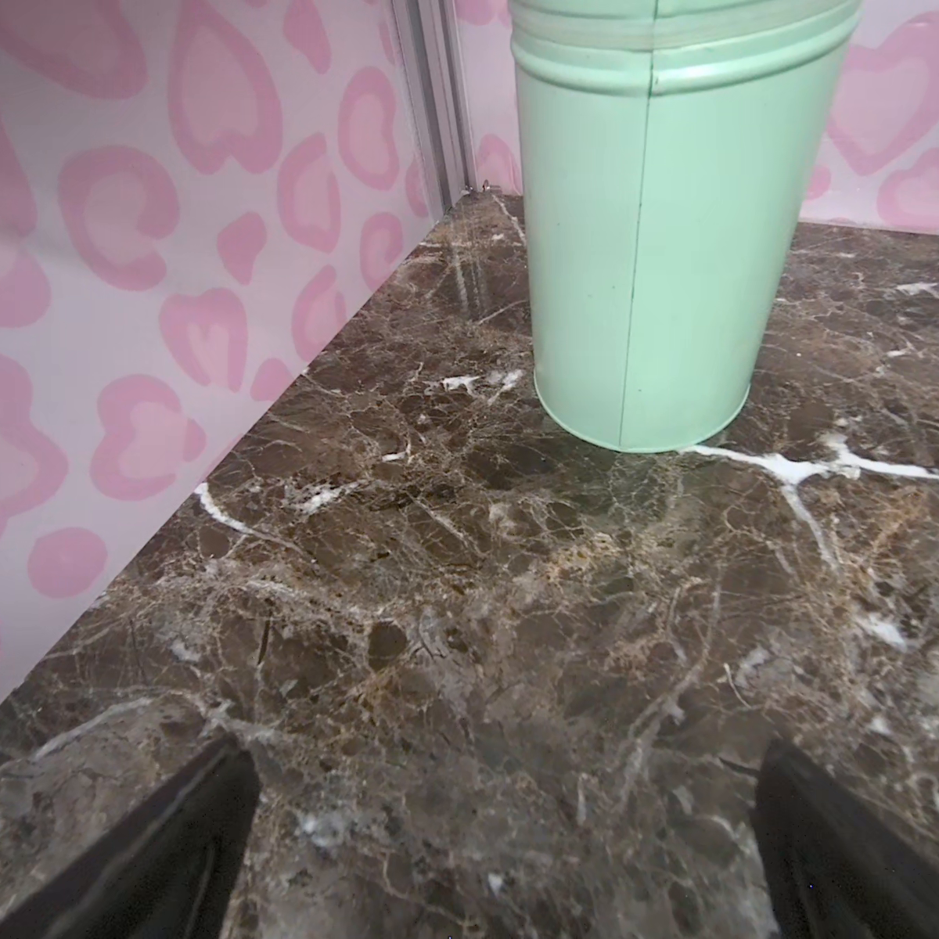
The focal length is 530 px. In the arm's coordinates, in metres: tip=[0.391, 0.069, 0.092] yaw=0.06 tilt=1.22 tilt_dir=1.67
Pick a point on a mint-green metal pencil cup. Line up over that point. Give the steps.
Mint-green metal pencil cup: at (674, 99)
Where the gripper would land: (531, 849)
Error right in the picture ~ 0.054 m
Error up in the picture ~ 0.130 m
Picture right, in the arm's axes = (cos(yaw), sin(yaw)) = (cos(0.06), sin(0.06)) = (0.998, 0.060)
Picture up, in the arm's axes = (-sin(yaw), cos(yaw)) = (-0.060, 0.998)
Move = error right * picture right + error up * picture up = 0.054 * (0.998, 0.060) + 0.130 * (-0.060, 0.998) = (0.046, 0.133) m
Target = tip + move = (0.391, 0.069) + (0.046, 0.133) = (0.437, 0.202) m
Length of the move = sqrt(0.046**2 + 0.133**2) = 0.141 m
Lined up already (within 0.02 m)? 0.141 >= 0.02, so no
